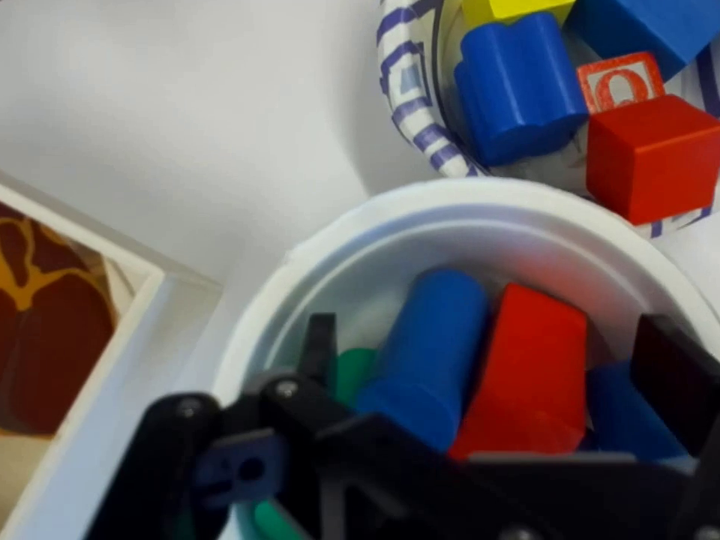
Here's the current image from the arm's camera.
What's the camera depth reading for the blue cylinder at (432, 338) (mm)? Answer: Approximately 156 mm
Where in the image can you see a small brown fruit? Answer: There isn't a small brown fruit in this view.
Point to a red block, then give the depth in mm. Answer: (533, 360), 157 mm
